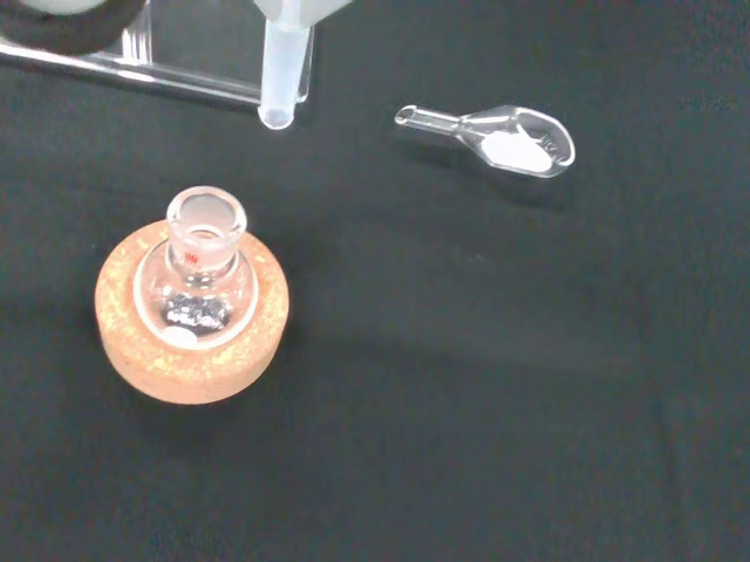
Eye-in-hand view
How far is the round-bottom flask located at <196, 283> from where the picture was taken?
0.277 m
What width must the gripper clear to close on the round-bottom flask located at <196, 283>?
0.046 m
